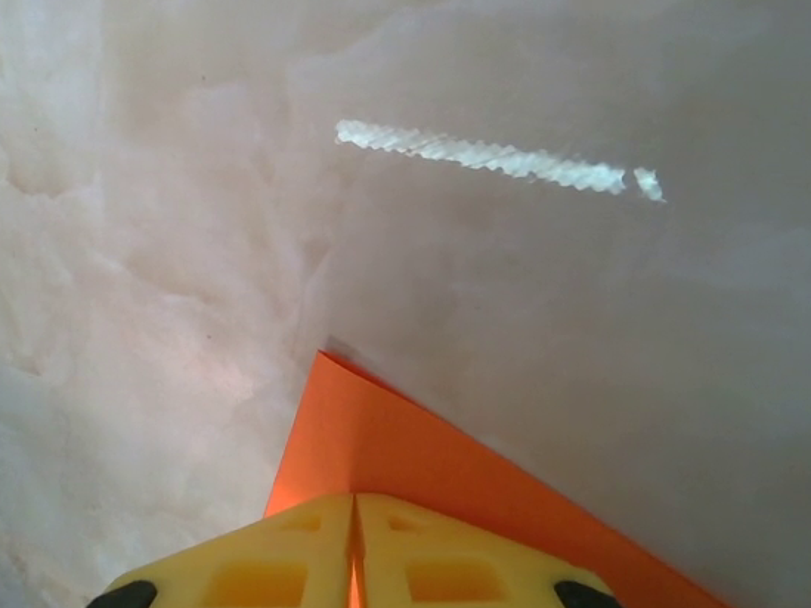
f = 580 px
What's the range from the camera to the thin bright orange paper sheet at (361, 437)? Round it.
9 cm.
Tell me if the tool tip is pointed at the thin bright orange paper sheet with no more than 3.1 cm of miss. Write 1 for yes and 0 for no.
1
